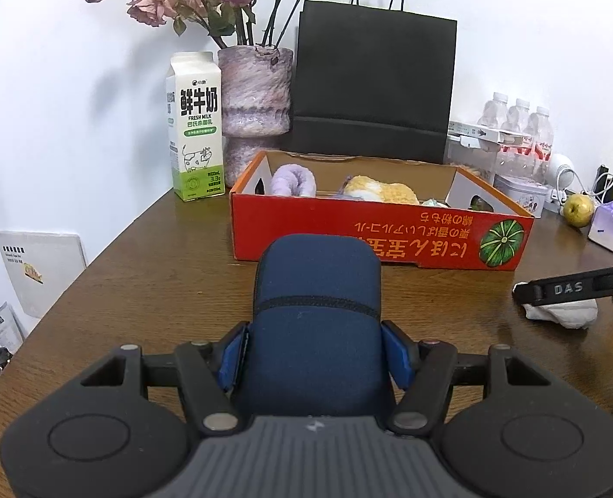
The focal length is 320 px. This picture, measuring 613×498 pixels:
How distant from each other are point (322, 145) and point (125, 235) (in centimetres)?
32.3

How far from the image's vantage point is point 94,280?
10.88 inches

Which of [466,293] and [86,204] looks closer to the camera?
[466,293]

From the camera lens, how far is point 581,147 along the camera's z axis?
567mm

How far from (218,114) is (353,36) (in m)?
0.242

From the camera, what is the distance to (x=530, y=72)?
1.653 ft

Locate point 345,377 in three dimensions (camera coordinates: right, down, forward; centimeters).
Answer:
(1.5, 4.8, 11.5)

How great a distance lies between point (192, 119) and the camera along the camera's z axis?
1.405 ft

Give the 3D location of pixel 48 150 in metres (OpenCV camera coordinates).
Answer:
(-0.651, -0.244, 0.592)

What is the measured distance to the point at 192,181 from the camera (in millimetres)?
469

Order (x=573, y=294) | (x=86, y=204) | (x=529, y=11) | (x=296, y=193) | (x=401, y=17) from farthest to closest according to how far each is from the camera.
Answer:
(x=86, y=204), (x=529, y=11), (x=401, y=17), (x=296, y=193), (x=573, y=294)

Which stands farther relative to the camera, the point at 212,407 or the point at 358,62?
the point at 358,62

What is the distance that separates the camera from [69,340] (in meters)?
0.201

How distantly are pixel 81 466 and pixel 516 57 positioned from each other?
0.806 meters

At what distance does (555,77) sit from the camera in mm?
498

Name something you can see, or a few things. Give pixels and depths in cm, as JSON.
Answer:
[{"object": "red cardboard box", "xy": [378, 236], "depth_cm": 30.7}, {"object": "milk carton", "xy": [197, 127], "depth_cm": 43.8}, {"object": "cloth", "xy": [565, 314], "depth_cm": 22.1}, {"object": "black paper bag", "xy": [374, 88], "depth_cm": 45.5}, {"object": "navy blue zipped pouch", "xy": [318, 301], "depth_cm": 14.0}]

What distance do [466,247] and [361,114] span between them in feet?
0.911

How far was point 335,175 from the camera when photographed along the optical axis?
1.662ft
